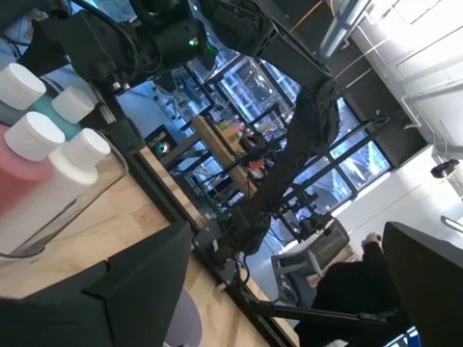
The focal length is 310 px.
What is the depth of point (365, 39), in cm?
450.3
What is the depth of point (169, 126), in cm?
261.2
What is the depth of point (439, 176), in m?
4.57
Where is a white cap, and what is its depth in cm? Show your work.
Location: (15, 86)
Edge pixels: (2, 101), (31, 73)
Span in the image = sqrt((31 - 2)^2 + (101 - 73)^2) = 40 px
Physical span ≈ 3.0 cm
Distance = focal length * physical span / span in the image = 310 * 3.0 / 40 = 23.2 cm
